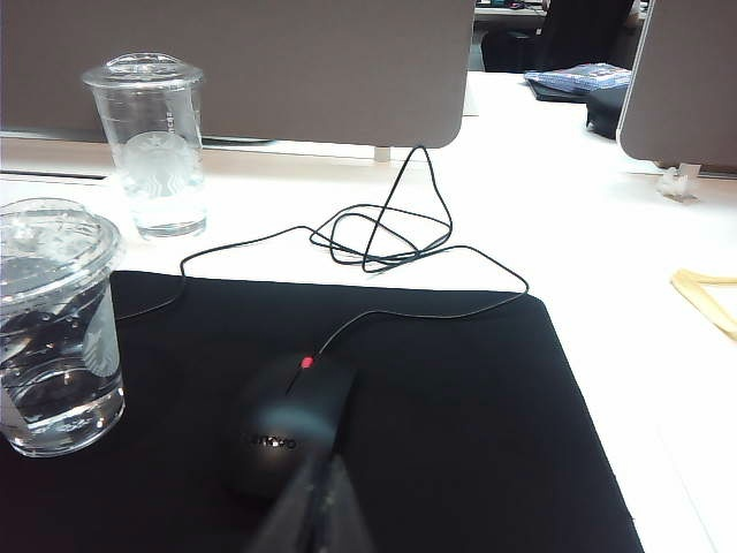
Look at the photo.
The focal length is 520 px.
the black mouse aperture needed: 0.058 m
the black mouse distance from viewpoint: 0.269 m
